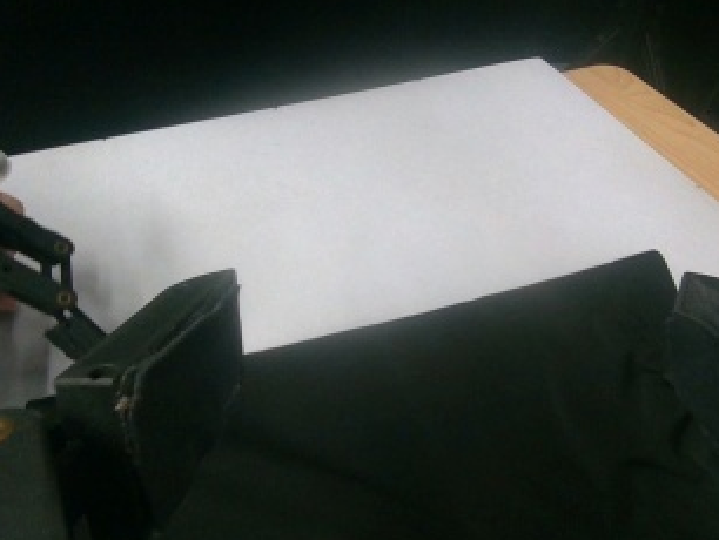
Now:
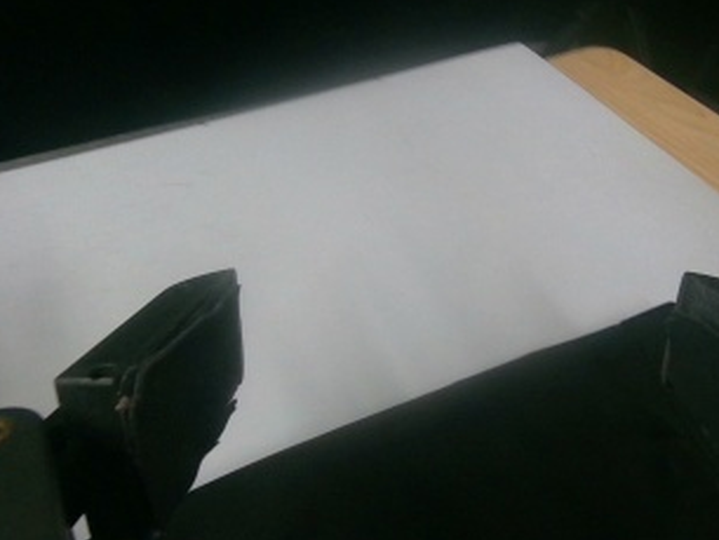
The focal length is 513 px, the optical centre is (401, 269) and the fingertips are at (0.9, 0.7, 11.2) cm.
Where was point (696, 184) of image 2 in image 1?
[678, 177]
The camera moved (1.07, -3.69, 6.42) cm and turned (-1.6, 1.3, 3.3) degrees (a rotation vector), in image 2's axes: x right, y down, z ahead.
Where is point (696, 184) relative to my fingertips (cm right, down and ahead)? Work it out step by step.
Match in image 1: (678, 177)
Lens distortion: small
With the camera's turn undone = (678, 177) rotated by (1.6, -1.3, -3.3) degrees = (659, 148)
Disparity in x = 659 − 696 = -37 px
Pixels from centre = 659 − 401 = 258 px
Depth = (focal length × move right − pixels from centre × move ahead) / disparity = (513 × 1.07 − 258 × 6.42) / (-37) = (548.91 − 1656.36) / (-37) = -1107.45 / (-37) = 29.9 cm
Right of the camera ≈ 17.4 cm
Down from the camera ≈ -5.0 cm
From the fingertips = (right, down, depth) − fingertips = (17.4, -5.0, 29.9) − (0.9, 0.7, 11.2) = (16.5, -5.7, 18.7) cm
Between the fingers? no
